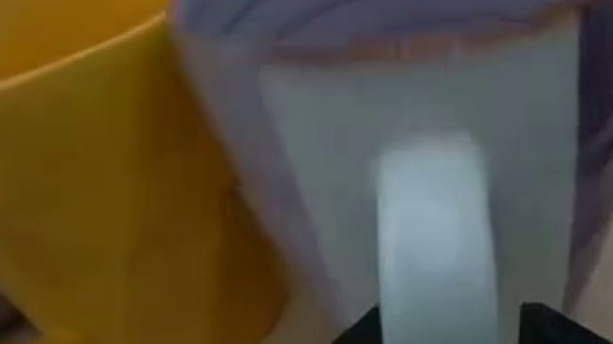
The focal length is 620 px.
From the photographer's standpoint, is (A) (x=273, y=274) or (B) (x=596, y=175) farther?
(A) (x=273, y=274)

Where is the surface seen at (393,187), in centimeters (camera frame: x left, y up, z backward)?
(-1.2, -0.2, -8.4)

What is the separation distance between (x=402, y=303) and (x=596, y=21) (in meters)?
0.048

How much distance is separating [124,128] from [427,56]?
0.231ft

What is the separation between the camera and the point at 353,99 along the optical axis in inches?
3.35

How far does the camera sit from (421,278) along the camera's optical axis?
0.255ft

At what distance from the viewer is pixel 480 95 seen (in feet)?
0.271

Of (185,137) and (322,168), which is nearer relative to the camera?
(322,168)

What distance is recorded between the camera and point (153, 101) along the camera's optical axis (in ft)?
0.426

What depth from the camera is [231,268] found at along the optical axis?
16.1cm

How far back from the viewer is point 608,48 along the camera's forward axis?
3.43 inches

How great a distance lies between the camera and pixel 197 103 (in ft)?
0.451

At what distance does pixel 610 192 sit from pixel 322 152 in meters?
0.058

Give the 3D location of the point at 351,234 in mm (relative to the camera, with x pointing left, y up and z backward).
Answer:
(-7, -10, -101)

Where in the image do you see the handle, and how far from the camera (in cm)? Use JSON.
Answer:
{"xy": [438, 270], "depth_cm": 7.8}

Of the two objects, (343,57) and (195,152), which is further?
(195,152)

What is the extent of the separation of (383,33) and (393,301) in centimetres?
9.3

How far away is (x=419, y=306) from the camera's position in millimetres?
76
